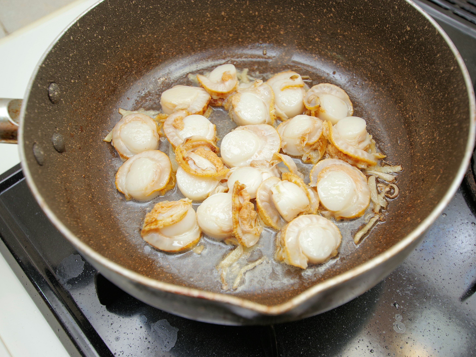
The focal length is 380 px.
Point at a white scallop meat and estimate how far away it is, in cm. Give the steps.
Location: (308, 241)
Edge pixels: (275, 250), (340, 231)
Apparent span = sqrt((340 - 275)**2 + (250 - 231)**2) = 68 px
Real span ~ 4.0 cm
Distance from the camera = focal length * real span / apparent span = 380 * 4.0 / 68 = 22.4 cm
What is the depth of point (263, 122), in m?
0.281
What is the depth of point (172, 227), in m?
0.231
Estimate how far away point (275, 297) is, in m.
0.221
